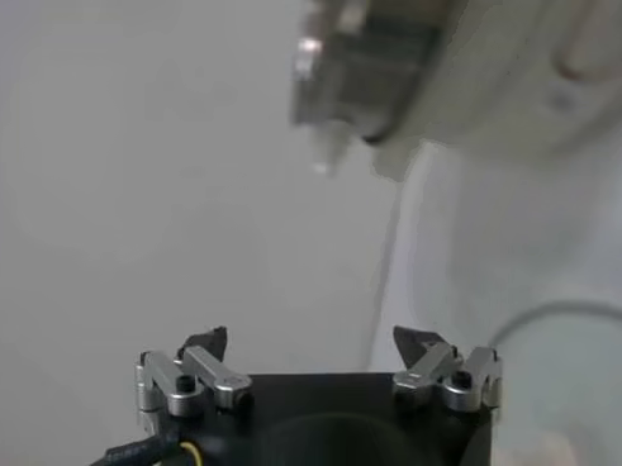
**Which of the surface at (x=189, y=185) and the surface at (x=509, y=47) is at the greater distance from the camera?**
surface at (x=189, y=185)

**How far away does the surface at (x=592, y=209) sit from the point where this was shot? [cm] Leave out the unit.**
31.6

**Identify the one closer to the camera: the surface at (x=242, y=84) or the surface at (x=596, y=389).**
surface at (x=596, y=389)

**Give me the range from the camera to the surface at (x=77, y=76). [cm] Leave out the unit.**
61.2

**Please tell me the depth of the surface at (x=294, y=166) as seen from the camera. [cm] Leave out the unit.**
67.8

